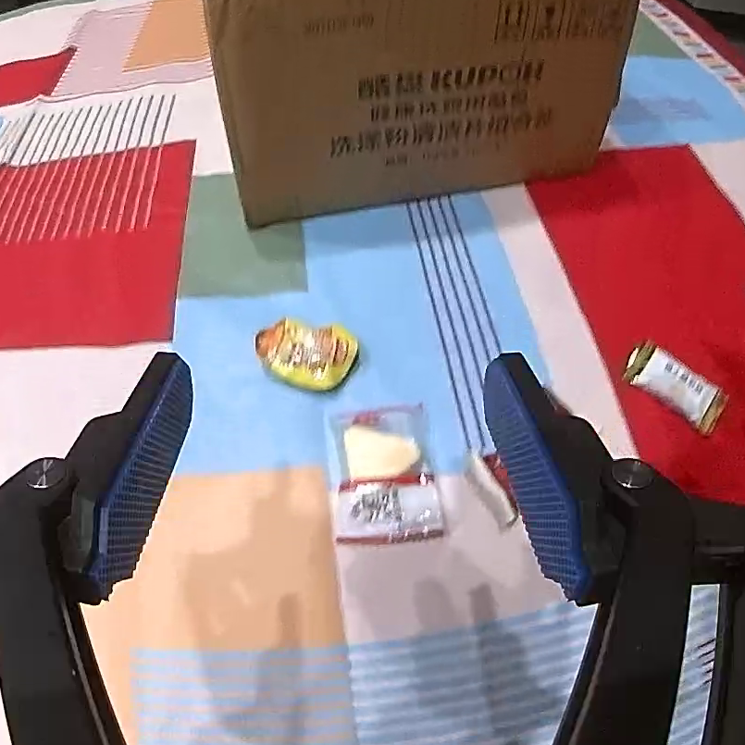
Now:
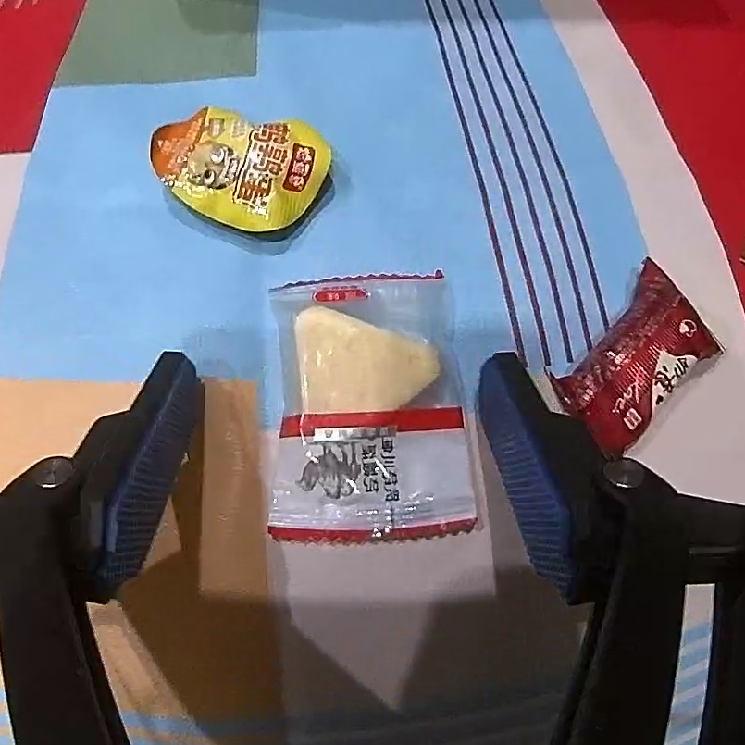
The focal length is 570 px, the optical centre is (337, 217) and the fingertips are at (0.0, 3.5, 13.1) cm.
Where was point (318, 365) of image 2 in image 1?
[357, 455]
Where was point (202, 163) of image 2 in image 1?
[286, 352]
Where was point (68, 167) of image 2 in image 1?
[198, 353]
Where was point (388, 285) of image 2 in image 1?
[392, 413]
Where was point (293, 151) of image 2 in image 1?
[336, 343]
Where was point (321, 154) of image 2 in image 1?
[352, 343]
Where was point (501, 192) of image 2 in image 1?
[457, 354]
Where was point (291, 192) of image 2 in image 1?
[336, 366]
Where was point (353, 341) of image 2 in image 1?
[375, 442]
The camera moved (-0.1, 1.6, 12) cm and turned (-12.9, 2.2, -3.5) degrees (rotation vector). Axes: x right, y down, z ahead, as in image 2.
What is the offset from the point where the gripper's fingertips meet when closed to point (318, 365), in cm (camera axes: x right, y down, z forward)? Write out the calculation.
In image 1: (357, 455)
Lens distortion: too large to triangulate
Estimated depth ≈ 12.1 cm
Right of the camera = (x − centre x) × depth / focal length = (318 − 337) × 12.1 / 570 = -0.4 cm
Down from the camera = (y − centre y) × depth / focal length = (365 − 217) × 12.1 / 570 = 3.1 cm
Offset = (right, down, depth) − fingertips = (-0.4, 3.1, 12.1) − (0.0, 3.5, 13.1) = (-0.4, -0.4, -1.0) cm
Would closing now pinch that exact spot? yes
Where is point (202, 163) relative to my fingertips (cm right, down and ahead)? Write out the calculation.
In image 1: (286, 352)
Lens distortion: small
Without the rotation = (286, 352) rotated by (12.9, -2.2, 3.5) degrees = (261, 218)
Shift in x = 261 − 202 = 59 px
Pixels from centre = 261 − 337 = -76 px
Depth = (focal length × move right − pixels from centre × move ahead) / shift = (570 × (-0.1) − (-76) × 12) / 59 = (-57 − (-912)) / 59 = 855 / 59 = 14.5 cm
Right of the camera = (x − centre x) × depth / focal length = (202 − 337) × 14.5 / 570 = -3.4 cm
Down from the camera = (y − centre y) × depth / focal length = (163 − 217) × 14.5 / 570 = -1.4 cm
Offset = (right, down, depth) − fingertips = (-3.4, -1.4, 14.5) − (0.0, 3.5, 13.1) = (-3.4, -4.9, 1.4) cm
Would closing now pinch that exact spot? no
